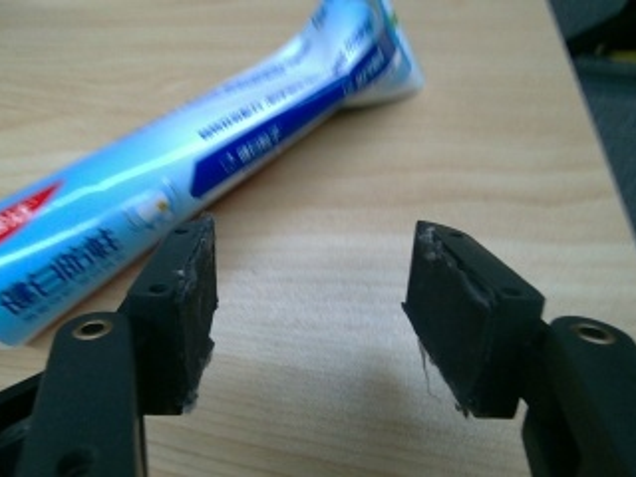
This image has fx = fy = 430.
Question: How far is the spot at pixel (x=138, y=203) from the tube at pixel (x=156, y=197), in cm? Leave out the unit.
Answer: 0.5

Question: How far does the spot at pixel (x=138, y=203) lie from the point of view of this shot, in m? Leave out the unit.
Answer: 0.116

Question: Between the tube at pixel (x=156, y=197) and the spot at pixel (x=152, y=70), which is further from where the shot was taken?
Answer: spot at pixel (x=152, y=70)

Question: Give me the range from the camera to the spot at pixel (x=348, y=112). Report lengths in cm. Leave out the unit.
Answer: 18.3

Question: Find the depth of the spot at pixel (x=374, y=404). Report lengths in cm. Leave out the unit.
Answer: 12.1

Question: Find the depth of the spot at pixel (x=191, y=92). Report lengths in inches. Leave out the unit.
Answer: 7.4

